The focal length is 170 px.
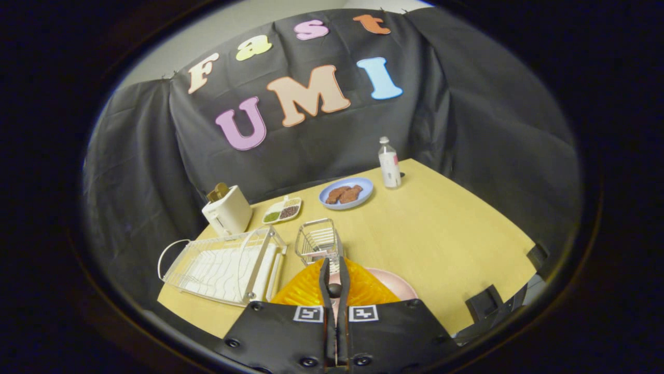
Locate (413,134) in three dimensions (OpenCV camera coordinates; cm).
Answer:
(41.9, -36.5, 79.0)

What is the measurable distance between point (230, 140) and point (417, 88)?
3.640 feet

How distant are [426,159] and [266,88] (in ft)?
3.279

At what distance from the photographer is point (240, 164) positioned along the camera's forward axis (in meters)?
0.892

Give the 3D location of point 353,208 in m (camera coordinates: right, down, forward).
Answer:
(0.059, 0.054, 0.544)

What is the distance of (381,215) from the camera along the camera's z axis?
468 mm

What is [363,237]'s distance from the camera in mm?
414

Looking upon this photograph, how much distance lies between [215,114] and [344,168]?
0.904 meters

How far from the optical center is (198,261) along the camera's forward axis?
451mm

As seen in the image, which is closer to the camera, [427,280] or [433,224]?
[427,280]

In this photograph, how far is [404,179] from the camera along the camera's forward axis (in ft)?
1.996

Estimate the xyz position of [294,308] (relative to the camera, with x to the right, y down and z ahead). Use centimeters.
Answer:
(-1.9, 6.4, 6.3)

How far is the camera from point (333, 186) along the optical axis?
0.699 meters

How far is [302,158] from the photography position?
896 millimetres

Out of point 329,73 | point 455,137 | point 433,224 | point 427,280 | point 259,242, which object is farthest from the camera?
point 455,137

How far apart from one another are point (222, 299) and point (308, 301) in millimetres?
385

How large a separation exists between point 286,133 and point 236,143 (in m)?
0.317

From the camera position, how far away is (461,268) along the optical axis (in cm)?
22.5

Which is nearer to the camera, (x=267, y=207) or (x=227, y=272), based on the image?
(x=227, y=272)

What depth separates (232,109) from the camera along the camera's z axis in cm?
74.1

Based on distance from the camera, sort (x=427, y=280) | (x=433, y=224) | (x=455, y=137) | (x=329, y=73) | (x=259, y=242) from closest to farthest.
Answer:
(x=427, y=280) < (x=433, y=224) < (x=259, y=242) < (x=329, y=73) < (x=455, y=137)

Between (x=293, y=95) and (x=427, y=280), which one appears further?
(x=293, y=95)

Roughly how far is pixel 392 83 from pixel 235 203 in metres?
1.015
